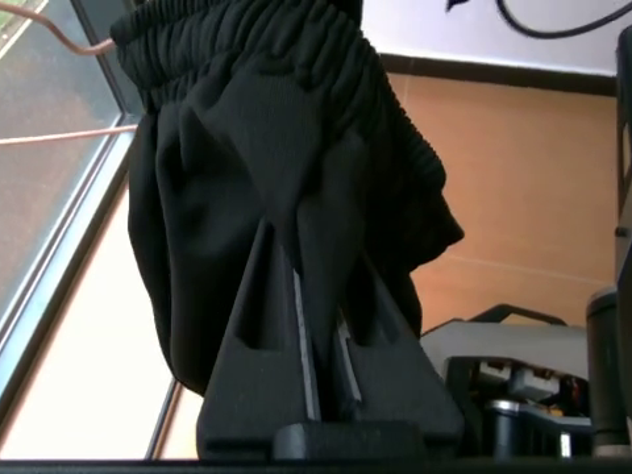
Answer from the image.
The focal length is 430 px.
Between the spot at pixel (166, 427) and the spot at pixel (253, 219), what's the distance, in cm?
About 113.5 cm
How far from the spot at pixel (165, 443) is the spot at pixel (242, 144), in cm?
About 114.9 cm
The spot at pixel (166, 427) closer than the spot at pixel (253, 219)? Answer yes or no.
No
Need to know if the spot at pixel (242, 144) is further from the camera than the spot at pixel (428, 87). Answer yes or no.
No
The spot at pixel (611, 345) further away than the spot at pixel (165, 443)? Answer yes or no.
No
